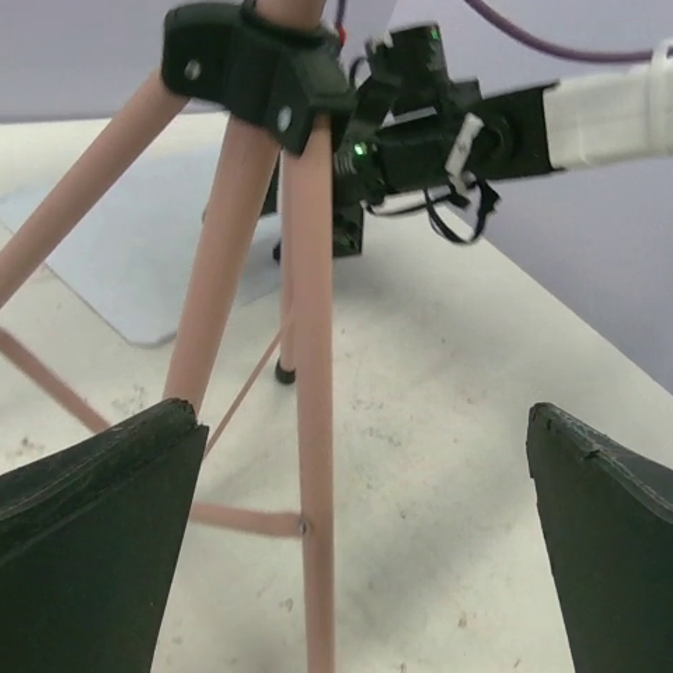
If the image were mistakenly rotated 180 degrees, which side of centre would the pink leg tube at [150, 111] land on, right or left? right
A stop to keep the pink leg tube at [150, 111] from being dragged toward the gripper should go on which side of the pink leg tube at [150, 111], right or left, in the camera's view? right
